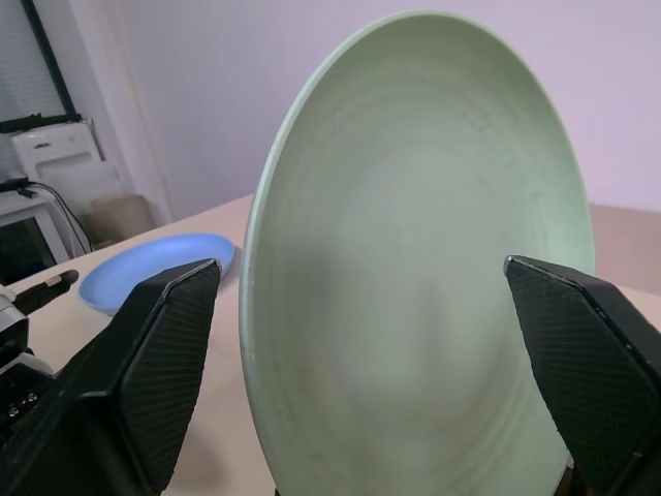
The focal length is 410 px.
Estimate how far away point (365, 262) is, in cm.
13.7
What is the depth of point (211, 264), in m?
0.092
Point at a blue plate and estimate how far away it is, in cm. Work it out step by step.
Position in the image: (106, 286)
Endpoints: (80, 296), (230, 242)
Size in pixels = √((230 - 80)² + (296 - 242)²) = 159 px
Actual size ≈ 20.2 cm
Depth = focal length × actual size / size in pixels = 410 × 20.2 / 159 = 52.1 cm
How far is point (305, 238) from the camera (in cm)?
11.9
